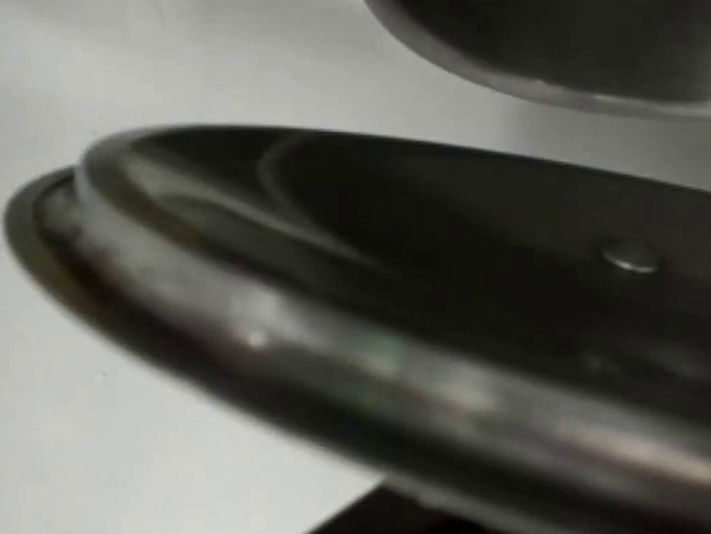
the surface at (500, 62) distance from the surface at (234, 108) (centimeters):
20.7
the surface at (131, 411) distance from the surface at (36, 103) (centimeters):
14.3
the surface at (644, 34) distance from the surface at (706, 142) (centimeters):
25.8
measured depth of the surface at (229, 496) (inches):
18.0
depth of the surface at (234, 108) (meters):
0.480
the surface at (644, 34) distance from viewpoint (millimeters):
312
